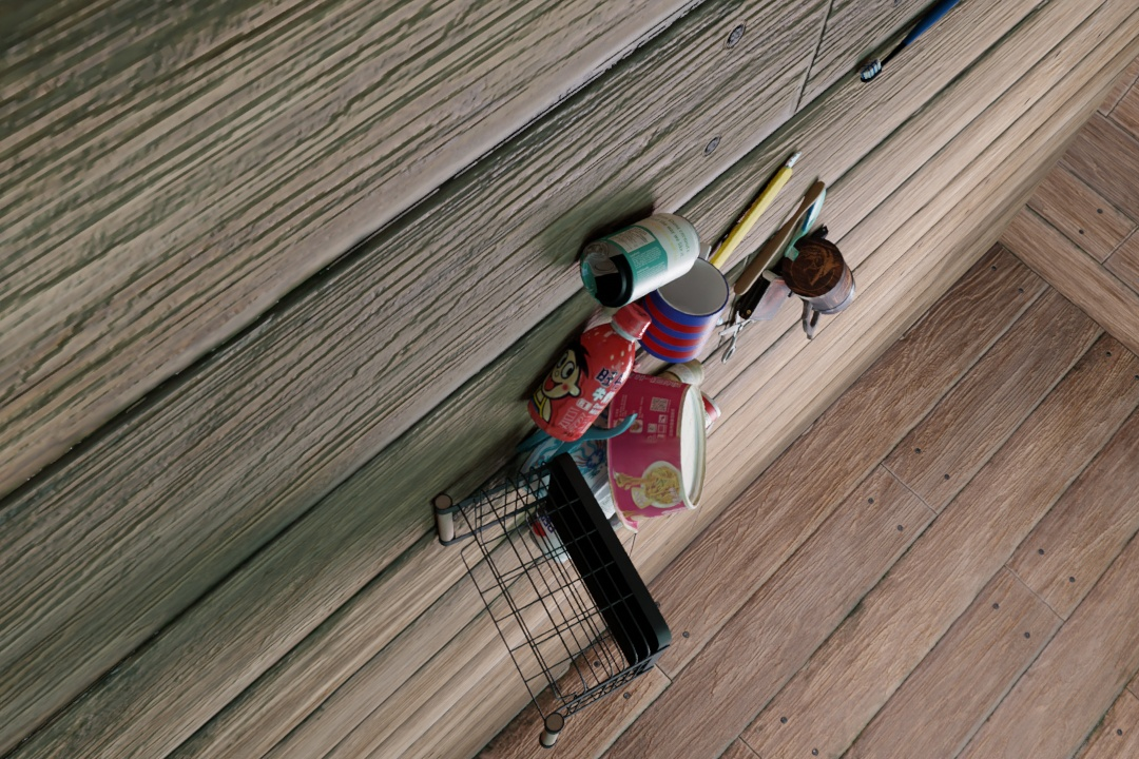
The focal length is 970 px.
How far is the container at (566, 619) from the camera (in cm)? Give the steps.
Edge pixels: (498, 473), (607, 694)
Actual span across the view ≈ 23.7 cm
Apparent span = sqrt((607 - 498)^2 + (694 - 473)^2) = 246 px
Distance from the camera = focal length * actual span / apparent span = 970 * 23.7 / 246 = 93.5 cm
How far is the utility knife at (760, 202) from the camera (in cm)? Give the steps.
Edge pixels: (799, 150), (712, 264)
Actual span across the view ≈ 14.7 cm
Apparent span = sqrt((799 - 712)^2 + (264 - 150)^2) = 143 px
Distance from the camera = focal length * actual span / apparent span = 970 * 14.7 / 143 = 99.7 cm
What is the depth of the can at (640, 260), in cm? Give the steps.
Edge pixels: (584, 286), (698, 234)
Actual span across the view ≈ 10.0 cm
Apparent span = sqrt((698 - 584)^2 + (286 - 234)^2) = 125 px
Distance from the camera = focal length * actual span / apparent span = 970 * 10.0 / 125 = 77.6 cm
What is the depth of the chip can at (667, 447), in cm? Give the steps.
Edge pixels: (656, 382), (655, 517)
Actual span across the view ≈ 19.6 cm
Apparent span = sqrt((656 - 655)^2 + (517 - 382)^2) = 135 px
Distance from the camera = focal length * actual span / apparent span = 970 * 19.6 / 135 = 140.8 cm
